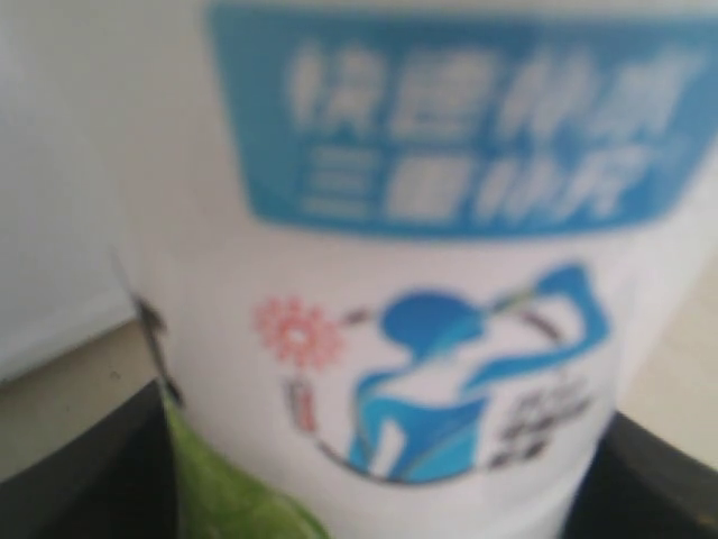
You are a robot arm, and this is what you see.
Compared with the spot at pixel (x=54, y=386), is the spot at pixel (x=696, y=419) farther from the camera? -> yes
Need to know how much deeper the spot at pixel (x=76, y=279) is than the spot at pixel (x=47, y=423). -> about 3.6 cm
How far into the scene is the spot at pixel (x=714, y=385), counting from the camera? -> about 22.8 cm
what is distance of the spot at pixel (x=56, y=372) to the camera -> about 16.0 cm
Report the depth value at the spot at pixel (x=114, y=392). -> about 15.9 cm
